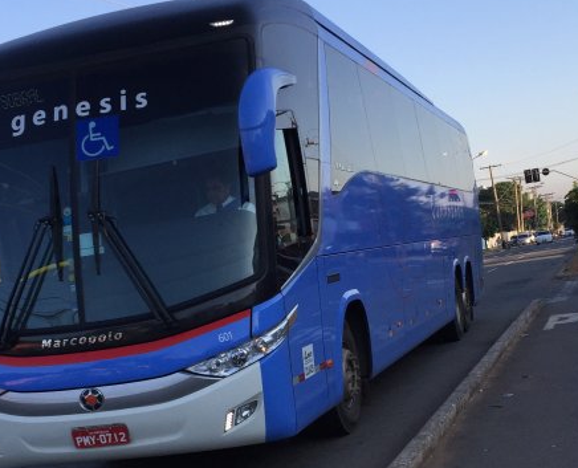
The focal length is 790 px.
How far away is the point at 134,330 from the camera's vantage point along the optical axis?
506 cm

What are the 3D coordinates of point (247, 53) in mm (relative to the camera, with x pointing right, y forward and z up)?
(-296, 5573, 1271)

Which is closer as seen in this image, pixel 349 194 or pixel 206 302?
pixel 206 302

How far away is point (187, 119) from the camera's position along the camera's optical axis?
549cm

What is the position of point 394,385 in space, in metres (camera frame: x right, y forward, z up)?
(1.25, 9.38, -1.80)

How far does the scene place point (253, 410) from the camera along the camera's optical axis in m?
5.19

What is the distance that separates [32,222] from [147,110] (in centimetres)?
111

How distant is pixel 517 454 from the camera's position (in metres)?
5.94

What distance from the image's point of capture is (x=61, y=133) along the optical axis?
5508 mm

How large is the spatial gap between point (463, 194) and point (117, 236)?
10.3 m

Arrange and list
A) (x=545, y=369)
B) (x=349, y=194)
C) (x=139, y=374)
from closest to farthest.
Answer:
(x=139, y=374) → (x=349, y=194) → (x=545, y=369)

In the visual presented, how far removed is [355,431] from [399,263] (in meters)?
2.29

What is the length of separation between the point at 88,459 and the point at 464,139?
12462mm

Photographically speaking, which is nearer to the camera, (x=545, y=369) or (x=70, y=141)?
(x=70, y=141)

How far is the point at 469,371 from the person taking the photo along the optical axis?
8937mm

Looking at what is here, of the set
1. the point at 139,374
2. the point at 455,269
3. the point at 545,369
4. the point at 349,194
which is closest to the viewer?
the point at 139,374

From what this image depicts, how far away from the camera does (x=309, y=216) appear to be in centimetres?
598

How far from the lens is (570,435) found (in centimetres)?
636

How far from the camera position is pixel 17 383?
5219 millimetres

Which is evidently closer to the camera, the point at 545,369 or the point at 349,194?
the point at 349,194

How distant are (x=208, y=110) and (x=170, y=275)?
1.20m

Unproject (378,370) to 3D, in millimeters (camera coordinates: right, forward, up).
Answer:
(860, 7611, -1316)

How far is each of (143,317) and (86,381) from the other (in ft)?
1.85
